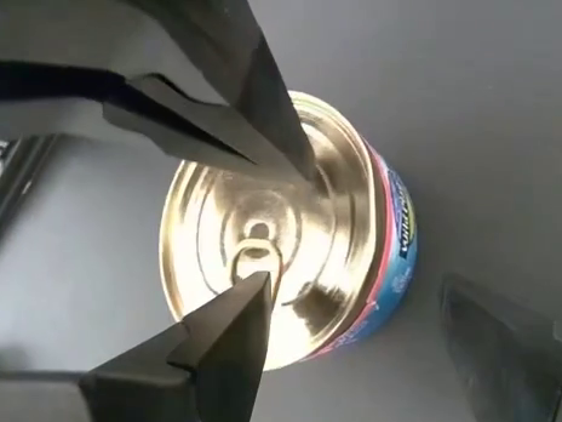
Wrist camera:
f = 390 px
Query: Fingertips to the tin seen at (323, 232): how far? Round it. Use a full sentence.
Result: The Euclidean distance from the gripper fingertips to the tin seen at (323, 232) is 2 cm.
